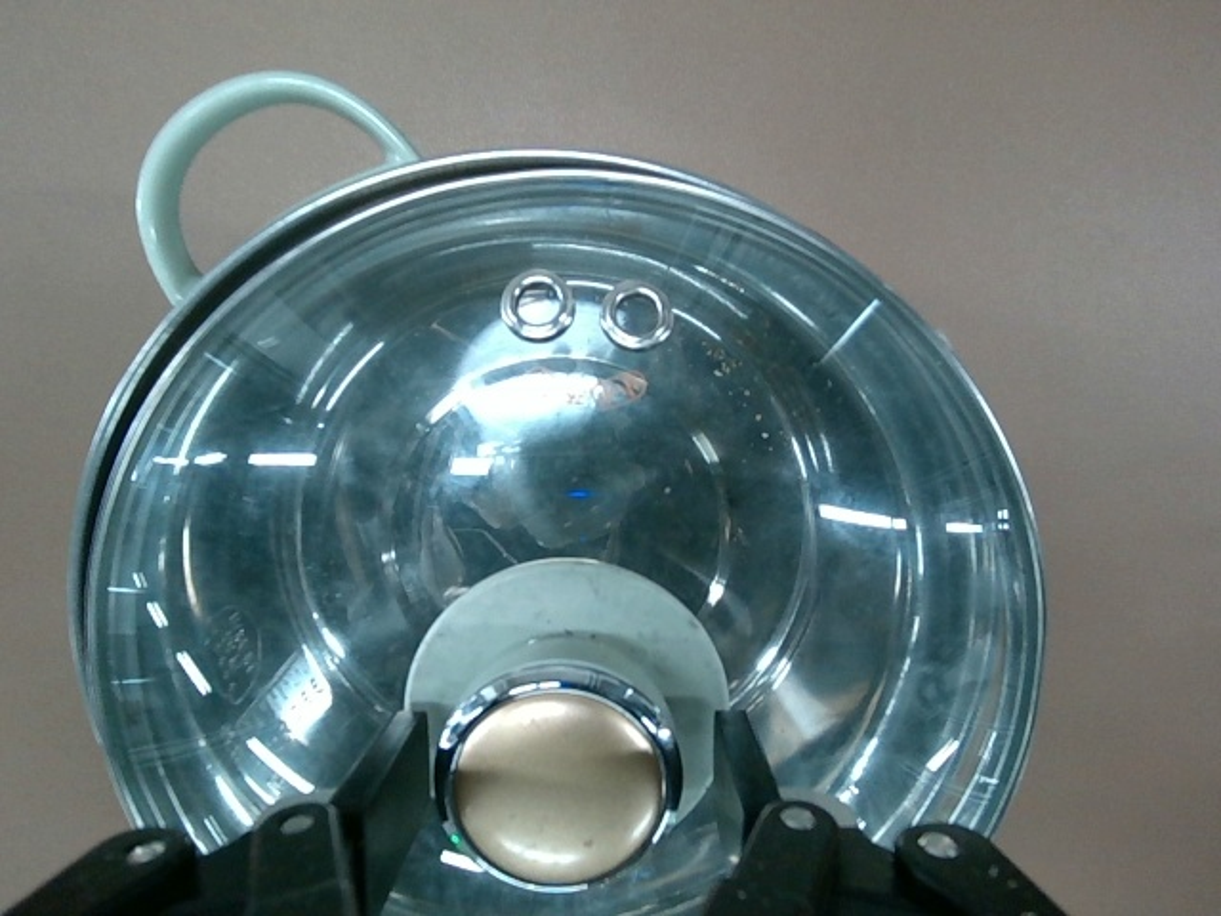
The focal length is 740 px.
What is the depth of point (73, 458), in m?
0.304
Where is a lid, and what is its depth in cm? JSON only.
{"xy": [489, 363], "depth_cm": 20.3}
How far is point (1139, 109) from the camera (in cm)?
30.9
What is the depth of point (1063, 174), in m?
0.312
